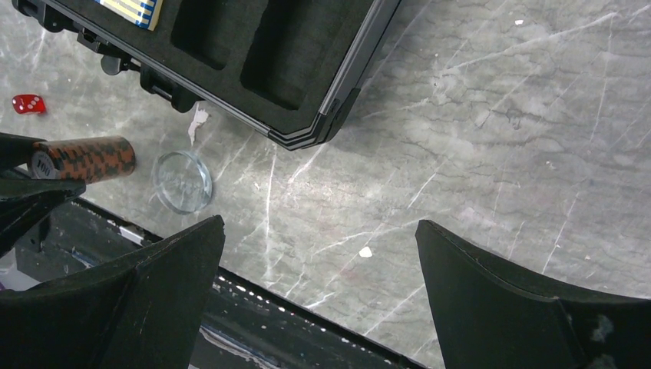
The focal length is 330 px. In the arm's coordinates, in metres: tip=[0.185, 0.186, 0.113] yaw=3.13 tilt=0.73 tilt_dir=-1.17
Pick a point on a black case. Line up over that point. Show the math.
Black case: at (272, 58)
Spot straight below the gripper: (372, 180)
Gap right in the image: about -0.053 m
Gap up in the image: about 0.081 m
Image right, in the arm's axes = (cos(yaw), sin(yaw)) = (cos(3.13), sin(3.13)) = (-1.000, 0.012)
Image up, in the arm's axes = (-sin(yaw), cos(yaw)) = (-0.012, -1.000)
Move = gap right * image right + gap up * image up = -0.053 * (-1.000, 0.012) + 0.081 * (-0.012, -1.000) = (0.052, -0.082) m
Target = tip + move = (0.185, 0.186) + (0.052, -0.082) = (0.237, 0.104) m
Distance to move = sqrt(0.052^2 + (-0.082)^2) = 0.097 m
Already lined up (within 0.02 m)? 0.097 >= 0.02, so no
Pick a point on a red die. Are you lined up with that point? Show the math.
Red die: at (28, 104)
Spot straight below the gripper: (372, 180)
Gap right in the image: about -0.341 m
Gap up in the image: about 0.057 m
Image right, in the arm's axes = (cos(yaw), sin(yaw)) = (cos(3.13), sin(3.13)) = (-1.000, 0.012)
Image up, in the arm's axes = (-sin(yaw), cos(yaw)) = (-0.012, -1.000)
Move = gap right * image right + gap up * image up = -0.341 * (-1.000, 0.012) + 0.057 * (-0.012, -1.000) = (0.340, -0.061) m
Target = tip + move = (0.185, 0.186) + (0.340, -0.061) = (0.525, 0.125) m
Distance to move = sqrt(0.340^2 + (-0.061)^2) = 0.345 m
Lined up (within 0.02 m)? 0.345 >= 0.02, so no
